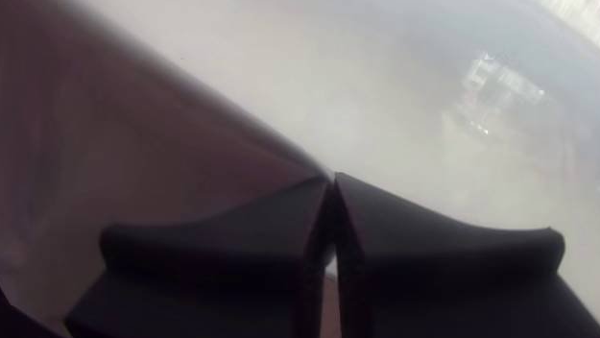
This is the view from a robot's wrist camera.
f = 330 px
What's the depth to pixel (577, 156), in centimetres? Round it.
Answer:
23 centimetres
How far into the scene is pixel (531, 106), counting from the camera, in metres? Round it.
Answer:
0.23 metres
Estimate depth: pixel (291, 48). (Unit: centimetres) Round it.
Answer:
31 centimetres
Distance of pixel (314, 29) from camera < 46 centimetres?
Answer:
Yes
